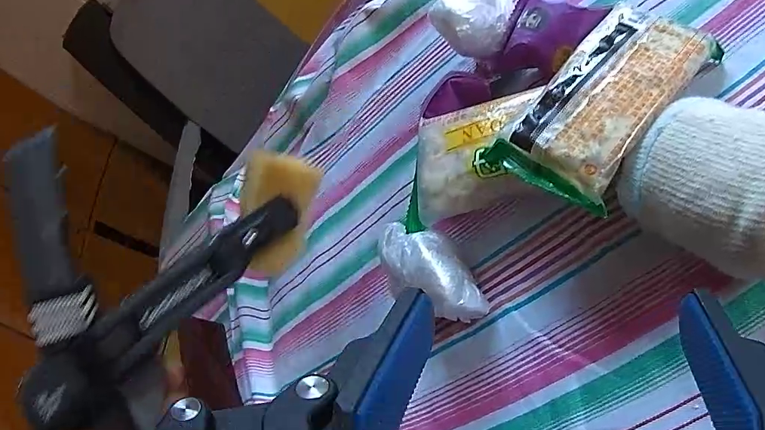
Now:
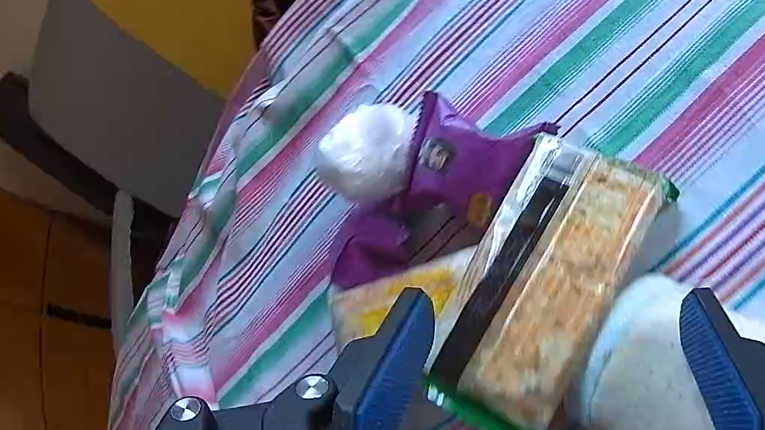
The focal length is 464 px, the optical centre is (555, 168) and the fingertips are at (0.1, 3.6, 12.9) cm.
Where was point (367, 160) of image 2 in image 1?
[476, 11]
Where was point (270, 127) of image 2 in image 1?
[373, 28]
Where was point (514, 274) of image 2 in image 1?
[589, 75]
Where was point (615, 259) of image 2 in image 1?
[670, 75]
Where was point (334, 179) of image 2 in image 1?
[445, 24]
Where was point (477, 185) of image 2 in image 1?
[563, 40]
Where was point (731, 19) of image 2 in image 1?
out of view
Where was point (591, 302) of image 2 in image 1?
[649, 100]
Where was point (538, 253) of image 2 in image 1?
[610, 65]
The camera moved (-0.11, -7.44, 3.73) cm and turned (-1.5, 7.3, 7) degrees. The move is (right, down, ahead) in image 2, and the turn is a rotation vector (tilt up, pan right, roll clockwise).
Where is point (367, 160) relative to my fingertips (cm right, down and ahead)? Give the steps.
Match in image 1: (476, 11)
Lens distortion: small
Corrected for the turn = (476, 11) rotated by (1.5, -7.3, -7) degrees = (392, 7)
Shift in y = 7 - 160 = -153 px
Pixels from centre = 7 - 168 = -161 px
Depth = (focal length · move down - pixels from centre · move ahead) / shift = (464 · (-7.44) - (-161) · 3.73) / (-153) = (-3452.16 - (-600.53)) / (-153) = -2851.63 / (-153) = 18.6 cm
Right of the camera ≈ -8.0 cm
Down from the camera ≈ -0.3 cm
From the fingertips = (right, down, depth) - fingertips = (-8.0, -0.3, 18.6) - (0.1, 3.6, 12.9) = (-8.1, -3.9, 5.7) cm
Would the fingertips close on that exact spot? no
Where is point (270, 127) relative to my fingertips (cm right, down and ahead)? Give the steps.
Match in image 1: (373, 28)
Lens distortion: too large to triangulate
Estimated depth ≈ 28.8 cm
Right of the camera ≈ -20.6 cm
Down from the camera ≈ -2.9 cm
From the fingertips = (right, down, depth) - fingertips = (-20.6, -2.9, 28.8) - (0.1, 3.6, 12.9) = (-20.7, -6.5, 15.9) cm
Would the fingertips close on that exact spot? no
